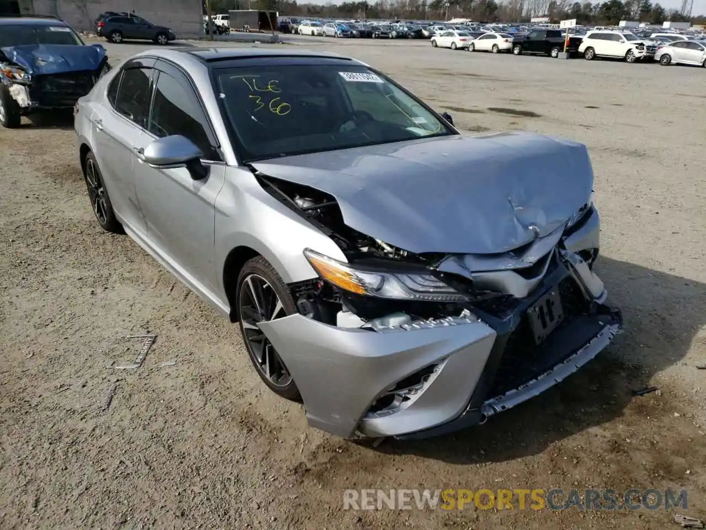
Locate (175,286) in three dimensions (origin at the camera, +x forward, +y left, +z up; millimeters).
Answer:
(4133, 1348, -161)

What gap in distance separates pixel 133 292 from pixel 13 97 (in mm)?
7197

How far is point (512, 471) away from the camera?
7.97 ft

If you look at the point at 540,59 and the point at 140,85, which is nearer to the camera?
the point at 140,85

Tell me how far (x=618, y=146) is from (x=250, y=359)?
7.93m

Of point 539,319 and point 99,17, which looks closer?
point 539,319

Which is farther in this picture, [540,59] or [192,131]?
[540,59]

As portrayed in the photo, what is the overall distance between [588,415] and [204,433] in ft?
6.31

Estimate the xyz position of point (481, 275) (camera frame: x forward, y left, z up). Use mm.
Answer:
(2301, -543, -46)

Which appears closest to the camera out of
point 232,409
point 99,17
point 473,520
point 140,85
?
point 473,520

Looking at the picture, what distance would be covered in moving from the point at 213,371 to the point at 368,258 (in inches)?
53.8

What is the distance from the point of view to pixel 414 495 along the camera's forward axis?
2332 millimetres

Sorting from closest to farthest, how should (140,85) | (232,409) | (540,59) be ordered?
(232,409), (140,85), (540,59)

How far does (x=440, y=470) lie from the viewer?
2.45 metres

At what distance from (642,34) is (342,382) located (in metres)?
54.1

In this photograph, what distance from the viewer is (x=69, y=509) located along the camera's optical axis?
88.6 inches

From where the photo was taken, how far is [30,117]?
10.6 m

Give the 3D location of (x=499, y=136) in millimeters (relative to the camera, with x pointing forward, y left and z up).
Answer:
(3365, -910, 794)

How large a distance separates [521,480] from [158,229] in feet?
8.96

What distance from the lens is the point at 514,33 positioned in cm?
4244

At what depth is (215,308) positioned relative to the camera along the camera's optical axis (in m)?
3.27

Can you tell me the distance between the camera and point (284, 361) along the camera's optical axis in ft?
8.18

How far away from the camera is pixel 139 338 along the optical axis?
347 centimetres
